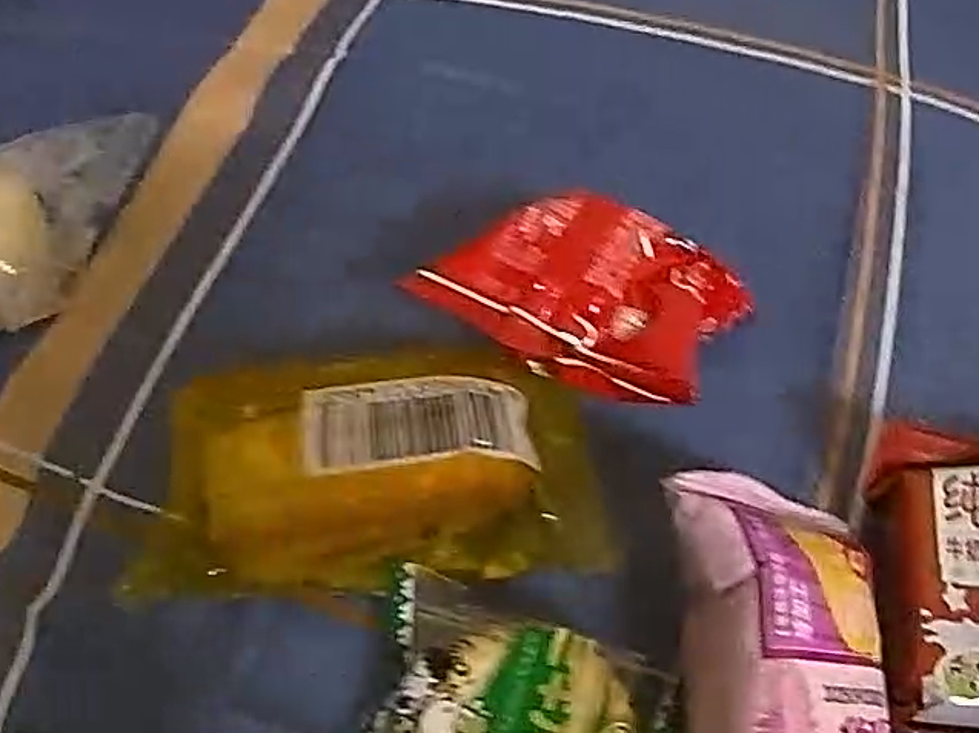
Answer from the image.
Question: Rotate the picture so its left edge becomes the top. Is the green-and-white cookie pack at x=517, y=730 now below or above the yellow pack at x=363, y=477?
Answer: Below.

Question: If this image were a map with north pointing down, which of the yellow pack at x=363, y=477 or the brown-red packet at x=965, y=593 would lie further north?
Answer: The brown-red packet.

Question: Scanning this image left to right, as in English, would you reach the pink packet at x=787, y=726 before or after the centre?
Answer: After.

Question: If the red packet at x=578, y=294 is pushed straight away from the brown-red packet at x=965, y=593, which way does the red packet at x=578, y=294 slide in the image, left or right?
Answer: Left.

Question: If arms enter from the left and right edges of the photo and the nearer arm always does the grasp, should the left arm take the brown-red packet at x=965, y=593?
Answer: No.

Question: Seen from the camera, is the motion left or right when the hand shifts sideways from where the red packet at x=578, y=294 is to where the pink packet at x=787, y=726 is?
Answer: Right.

